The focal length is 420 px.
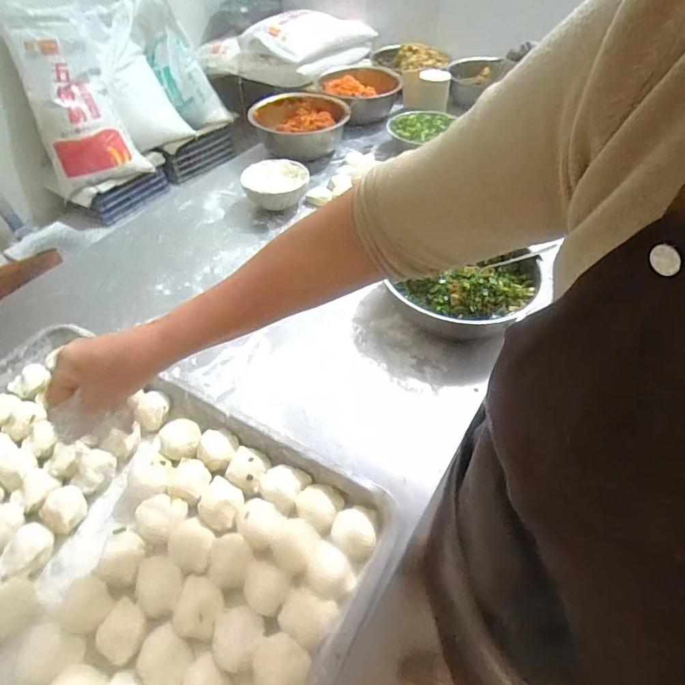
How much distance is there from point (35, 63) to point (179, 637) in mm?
2160

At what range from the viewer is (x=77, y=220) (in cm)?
206.7

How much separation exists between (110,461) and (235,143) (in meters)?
2.198

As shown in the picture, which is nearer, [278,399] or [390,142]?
[278,399]

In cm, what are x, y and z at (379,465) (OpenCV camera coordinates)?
(4.6, 15.6, 53.4)

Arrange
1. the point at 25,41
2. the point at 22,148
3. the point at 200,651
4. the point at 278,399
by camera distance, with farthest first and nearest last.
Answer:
the point at 22,148 → the point at 25,41 → the point at 278,399 → the point at 200,651

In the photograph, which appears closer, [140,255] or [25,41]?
[140,255]

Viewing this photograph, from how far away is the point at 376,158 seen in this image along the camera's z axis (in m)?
1.031

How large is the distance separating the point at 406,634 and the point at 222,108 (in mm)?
2397

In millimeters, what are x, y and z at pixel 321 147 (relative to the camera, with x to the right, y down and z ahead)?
(-54, -504, 1093)

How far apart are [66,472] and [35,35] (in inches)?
76.72

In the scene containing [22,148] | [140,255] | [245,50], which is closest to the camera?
[140,255]

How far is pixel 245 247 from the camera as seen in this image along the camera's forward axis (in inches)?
32.46

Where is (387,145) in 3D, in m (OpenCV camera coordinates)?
(0.115, -0.504, 1.083)

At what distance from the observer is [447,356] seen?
63.4 cm

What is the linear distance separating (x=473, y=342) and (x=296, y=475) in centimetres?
32.7

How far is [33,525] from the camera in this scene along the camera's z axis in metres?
0.466

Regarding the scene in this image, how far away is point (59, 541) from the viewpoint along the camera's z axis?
47.1 cm

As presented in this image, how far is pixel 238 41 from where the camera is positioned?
2.047m

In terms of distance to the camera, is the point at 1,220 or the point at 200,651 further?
the point at 1,220

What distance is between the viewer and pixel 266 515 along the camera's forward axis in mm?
464

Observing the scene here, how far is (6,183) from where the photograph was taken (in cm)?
184.9

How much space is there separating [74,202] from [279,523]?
7.099 ft
